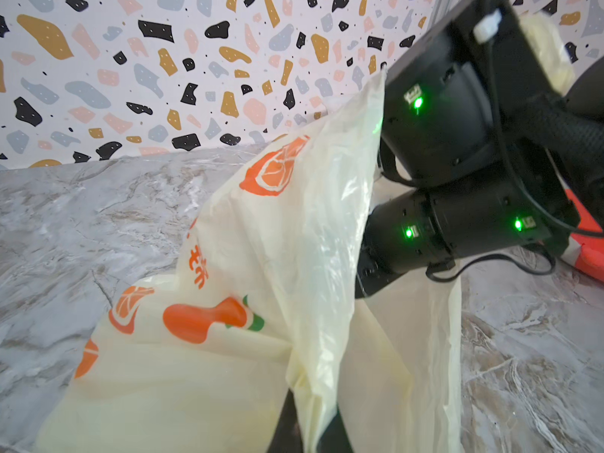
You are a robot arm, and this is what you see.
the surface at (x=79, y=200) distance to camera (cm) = 43.7
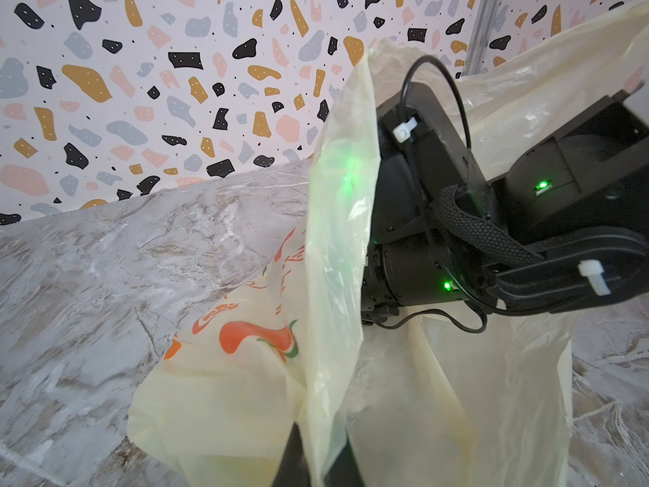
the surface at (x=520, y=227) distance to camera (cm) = 13.6
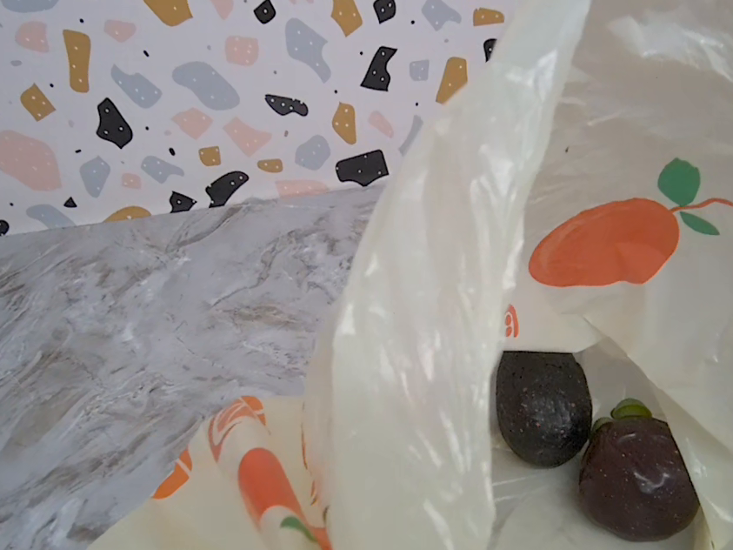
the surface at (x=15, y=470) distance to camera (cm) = 37.3
